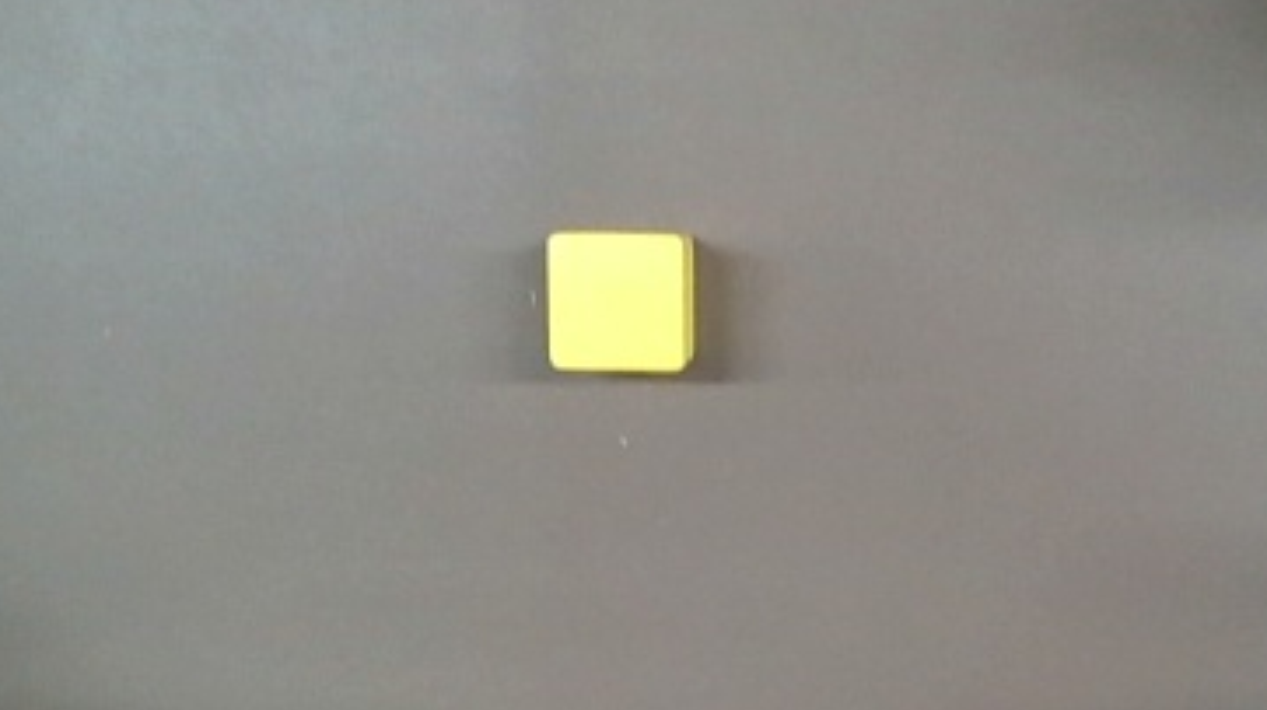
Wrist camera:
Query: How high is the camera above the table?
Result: 55.0 centimetres
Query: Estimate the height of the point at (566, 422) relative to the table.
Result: 0.0 centimetres
